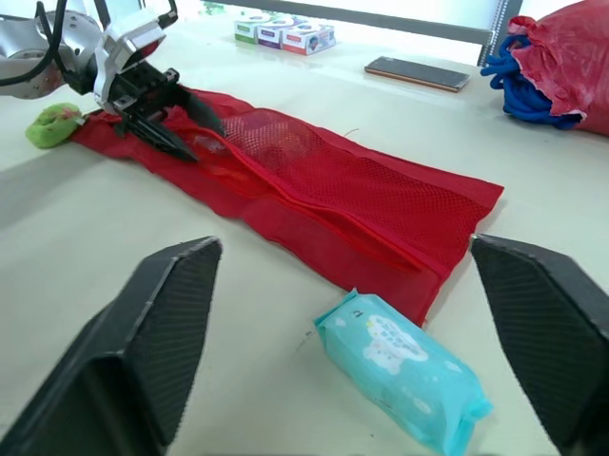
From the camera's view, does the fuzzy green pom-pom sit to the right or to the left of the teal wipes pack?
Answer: left
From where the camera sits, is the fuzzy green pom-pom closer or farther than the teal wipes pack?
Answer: farther
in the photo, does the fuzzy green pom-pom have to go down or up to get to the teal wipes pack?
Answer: down
